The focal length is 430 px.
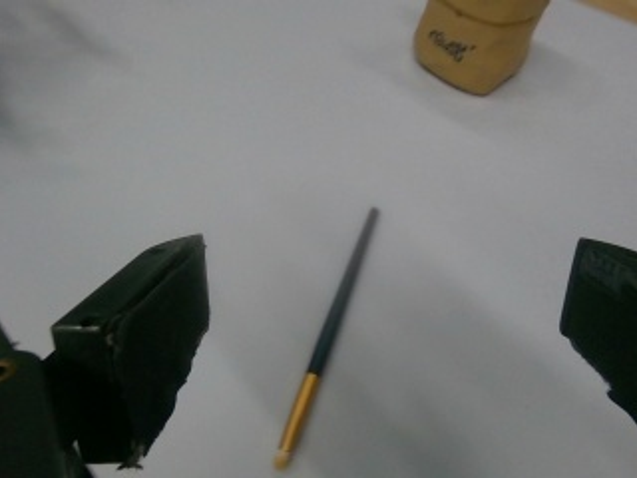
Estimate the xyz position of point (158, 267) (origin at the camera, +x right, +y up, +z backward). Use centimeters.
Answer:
(-2.6, -0.5, -7.2)

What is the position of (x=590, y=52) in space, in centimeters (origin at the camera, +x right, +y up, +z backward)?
(22.4, 15.3, -34.1)

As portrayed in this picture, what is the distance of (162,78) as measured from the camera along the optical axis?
0.350 m

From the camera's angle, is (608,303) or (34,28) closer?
(608,303)

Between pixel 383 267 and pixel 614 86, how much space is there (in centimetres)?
24.4

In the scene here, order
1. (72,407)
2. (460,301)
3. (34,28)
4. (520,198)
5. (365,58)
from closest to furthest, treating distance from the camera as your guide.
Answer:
(72,407)
(460,301)
(520,198)
(365,58)
(34,28)

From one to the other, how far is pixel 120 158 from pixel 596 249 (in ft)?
0.984

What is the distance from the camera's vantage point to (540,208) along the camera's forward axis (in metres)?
0.261

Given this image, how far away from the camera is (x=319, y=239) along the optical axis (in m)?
0.259

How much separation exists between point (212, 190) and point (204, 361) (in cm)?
11.2

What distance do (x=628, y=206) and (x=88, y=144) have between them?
0.362 meters

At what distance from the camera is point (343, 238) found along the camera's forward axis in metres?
0.258

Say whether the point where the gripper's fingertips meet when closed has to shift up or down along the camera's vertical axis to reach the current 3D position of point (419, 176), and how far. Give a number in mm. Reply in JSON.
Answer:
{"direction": "up", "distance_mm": 48}

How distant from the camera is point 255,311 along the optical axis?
0.236 m

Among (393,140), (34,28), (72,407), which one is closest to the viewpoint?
(72,407)

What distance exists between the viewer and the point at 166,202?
0.281 meters

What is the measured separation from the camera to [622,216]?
0.833 feet

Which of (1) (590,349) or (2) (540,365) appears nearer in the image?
(1) (590,349)

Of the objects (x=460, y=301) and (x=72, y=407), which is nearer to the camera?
(x=72, y=407)

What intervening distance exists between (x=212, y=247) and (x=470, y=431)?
0.170 metres

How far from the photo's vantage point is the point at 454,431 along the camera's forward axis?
19.7cm

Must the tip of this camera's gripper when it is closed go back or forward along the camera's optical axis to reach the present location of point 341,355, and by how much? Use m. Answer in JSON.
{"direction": "forward", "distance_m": 0.108}

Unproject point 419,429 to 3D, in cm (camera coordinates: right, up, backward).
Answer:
(4.7, -8.8, -19.8)

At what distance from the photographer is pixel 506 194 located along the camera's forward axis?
0.881ft

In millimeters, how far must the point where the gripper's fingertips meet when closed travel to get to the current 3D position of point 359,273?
133

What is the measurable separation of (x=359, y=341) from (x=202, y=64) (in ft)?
0.864

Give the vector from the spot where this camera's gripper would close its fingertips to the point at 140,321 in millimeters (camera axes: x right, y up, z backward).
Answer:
(-41, -6, 47)
